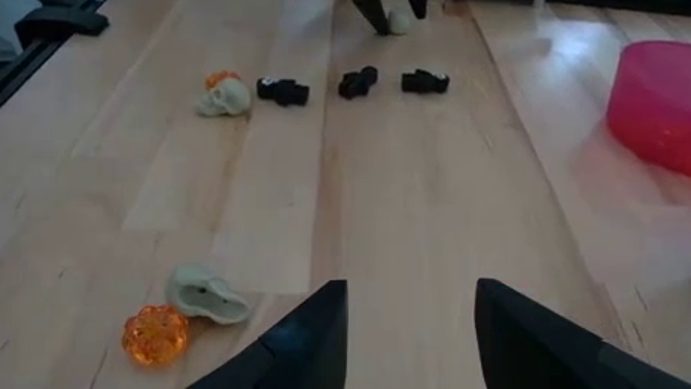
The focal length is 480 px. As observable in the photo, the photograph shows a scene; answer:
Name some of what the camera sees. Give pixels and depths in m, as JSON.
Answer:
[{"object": "orange ball", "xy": [157, 336], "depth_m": 0.185}, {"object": "pale skull", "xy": [206, 292], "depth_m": 0.198}]

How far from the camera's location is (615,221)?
0.876ft

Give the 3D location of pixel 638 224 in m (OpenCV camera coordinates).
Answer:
(0.165, 0.017, 0.266)

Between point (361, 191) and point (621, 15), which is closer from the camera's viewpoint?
point (361, 191)

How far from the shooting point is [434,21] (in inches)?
18.27

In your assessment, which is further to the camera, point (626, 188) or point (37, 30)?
point (37, 30)

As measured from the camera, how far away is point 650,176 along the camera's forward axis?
0.30 m

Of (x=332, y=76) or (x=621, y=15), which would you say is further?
(x=621, y=15)

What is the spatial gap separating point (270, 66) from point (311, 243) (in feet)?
0.60

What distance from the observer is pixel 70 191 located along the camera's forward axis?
0.833 feet

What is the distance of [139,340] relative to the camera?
0.18m

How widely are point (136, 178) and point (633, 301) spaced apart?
26.1 centimetres

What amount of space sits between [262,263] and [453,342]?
0.304 feet

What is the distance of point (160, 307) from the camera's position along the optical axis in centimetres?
19.3

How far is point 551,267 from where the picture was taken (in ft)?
0.78

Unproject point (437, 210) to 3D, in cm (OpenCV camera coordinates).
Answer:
(5.0, 0.9, 26.3)

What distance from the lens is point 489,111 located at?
1.137 feet

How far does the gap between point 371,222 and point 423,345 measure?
0.07 m
